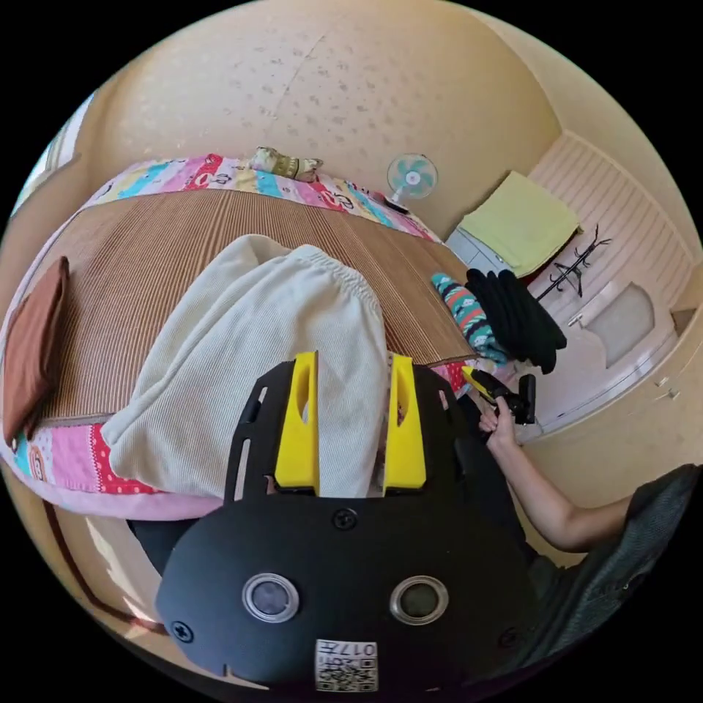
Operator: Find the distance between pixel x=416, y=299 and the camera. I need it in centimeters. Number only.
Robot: 66.6
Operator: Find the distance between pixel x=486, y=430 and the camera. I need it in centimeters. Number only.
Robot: 42.9
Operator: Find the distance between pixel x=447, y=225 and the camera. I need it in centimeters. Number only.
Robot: 200.7
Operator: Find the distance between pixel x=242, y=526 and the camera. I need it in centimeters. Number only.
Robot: 4.1
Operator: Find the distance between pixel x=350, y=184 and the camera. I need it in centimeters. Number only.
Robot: 134.2
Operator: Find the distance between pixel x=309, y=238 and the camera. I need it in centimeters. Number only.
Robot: 62.5
